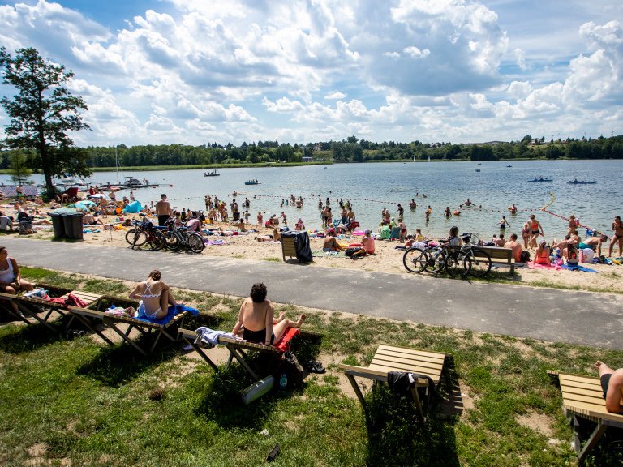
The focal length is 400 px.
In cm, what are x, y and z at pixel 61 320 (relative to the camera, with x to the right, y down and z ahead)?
(-432, 152, 724)

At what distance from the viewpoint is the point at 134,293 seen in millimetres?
6569

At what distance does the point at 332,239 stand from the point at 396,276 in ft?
17.1

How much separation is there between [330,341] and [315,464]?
246cm

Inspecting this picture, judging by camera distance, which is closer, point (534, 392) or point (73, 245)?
point (534, 392)

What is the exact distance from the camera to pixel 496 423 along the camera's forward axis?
4.08 metres

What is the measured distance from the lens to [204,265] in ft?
37.1

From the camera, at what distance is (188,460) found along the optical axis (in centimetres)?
380

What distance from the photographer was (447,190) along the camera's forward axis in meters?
55.4

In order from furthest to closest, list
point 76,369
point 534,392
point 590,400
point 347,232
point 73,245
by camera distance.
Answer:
point 347,232 > point 73,245 > point 76,369 > point 534,392 > point 590,400

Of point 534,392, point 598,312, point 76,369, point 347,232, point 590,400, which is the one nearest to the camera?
point 590,400

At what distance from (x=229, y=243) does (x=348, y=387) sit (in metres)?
13.2

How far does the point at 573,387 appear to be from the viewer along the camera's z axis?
4.15m

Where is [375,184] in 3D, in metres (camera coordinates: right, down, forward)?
(11.62, -8.82, 71.24)

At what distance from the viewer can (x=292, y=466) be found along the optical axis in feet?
12.0

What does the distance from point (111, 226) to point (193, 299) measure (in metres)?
13.0

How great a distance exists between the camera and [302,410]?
4496 mm

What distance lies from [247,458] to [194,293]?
5.29m

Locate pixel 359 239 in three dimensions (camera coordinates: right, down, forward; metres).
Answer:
(2.47, 0.31, 19.99)

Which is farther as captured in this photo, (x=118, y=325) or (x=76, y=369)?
(x=118, y=325)

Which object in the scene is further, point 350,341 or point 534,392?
point 350,341

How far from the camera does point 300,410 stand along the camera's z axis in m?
4.50

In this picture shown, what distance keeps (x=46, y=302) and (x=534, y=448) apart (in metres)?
6.93
